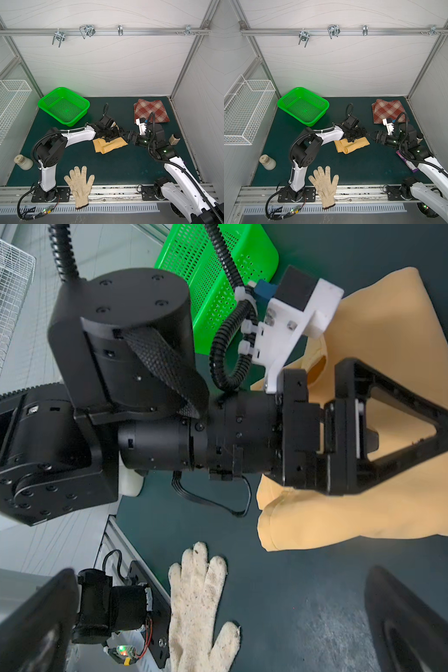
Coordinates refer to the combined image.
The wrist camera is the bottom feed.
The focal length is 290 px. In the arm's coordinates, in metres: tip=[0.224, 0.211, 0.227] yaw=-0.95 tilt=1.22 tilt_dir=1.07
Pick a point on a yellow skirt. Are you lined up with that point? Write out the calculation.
Yellow skirt: pixel (431, 493)
Going straight down, the gripper lands at: (441, 593)
Gap right in the picture ≈ 0.022 m, ignoring height (the point only appears left of the landing spot because of the viewpoint)
Gap up in the picture ≈ 0.060 m
Picture right, in the arm's axes = (cos(yaw), sin(yaw)) = (cos(-0.95), sin(-0.95)) = (0.582, -0.813)
Picture up, in the arm's axes = (-sin(yaw), cos(yaw)) = (0.813, 0.582)
Move = gap right × picture right + gap up × picture up = 0.022 × (0.582, -0.813) + 0.060 × (0.813, 0.582) = (0.062, 0.017) m
Target = tip + move = (0.224, 0.211) + (0.062, 0.017) = (0.286, 0.228) m
Distance to move = √(0.062² + 0.017²) = 0.064 m
Lined up (within 0.02 m)? 0.064 ≥ 0.02, so no
